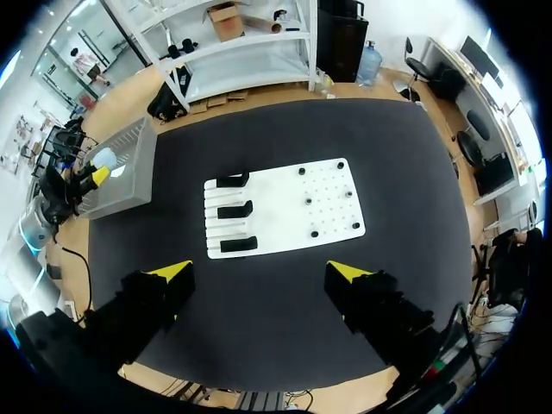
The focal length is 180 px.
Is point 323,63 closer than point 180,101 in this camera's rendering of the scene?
Yes

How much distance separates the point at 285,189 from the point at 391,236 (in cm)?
23.3

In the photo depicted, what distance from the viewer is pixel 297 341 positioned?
262mm

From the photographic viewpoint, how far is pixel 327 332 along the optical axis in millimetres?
260

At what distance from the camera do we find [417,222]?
0.948 ft

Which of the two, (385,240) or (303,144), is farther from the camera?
(303,144)

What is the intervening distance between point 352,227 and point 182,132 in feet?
1.52

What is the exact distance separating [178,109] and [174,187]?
4.606 ft

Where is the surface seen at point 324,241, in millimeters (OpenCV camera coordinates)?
(104, 72, 305)

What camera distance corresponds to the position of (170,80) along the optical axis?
1.06 m

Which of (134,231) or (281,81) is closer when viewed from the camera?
(134,231)

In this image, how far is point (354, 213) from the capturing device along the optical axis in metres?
0.31

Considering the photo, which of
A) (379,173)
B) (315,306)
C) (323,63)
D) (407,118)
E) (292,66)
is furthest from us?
(292,66)

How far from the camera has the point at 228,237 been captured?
0.33 metres

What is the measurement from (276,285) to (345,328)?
0.16 meters

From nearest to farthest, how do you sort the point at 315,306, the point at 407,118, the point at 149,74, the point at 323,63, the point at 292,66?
the point at 315,306
the point at 407,118
the point at 323,63
the point at 292,66
the point at 149,74

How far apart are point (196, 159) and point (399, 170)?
1.535 feet

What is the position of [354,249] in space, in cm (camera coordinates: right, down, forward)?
(16.1, 8.8, 29.8)

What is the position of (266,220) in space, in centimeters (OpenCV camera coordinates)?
(0.1, 3.4, 32.9)

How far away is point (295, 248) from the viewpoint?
0.31 m

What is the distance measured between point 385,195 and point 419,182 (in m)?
0.12

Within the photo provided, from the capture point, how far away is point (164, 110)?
1318 millimetres

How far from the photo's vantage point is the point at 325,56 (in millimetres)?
1090
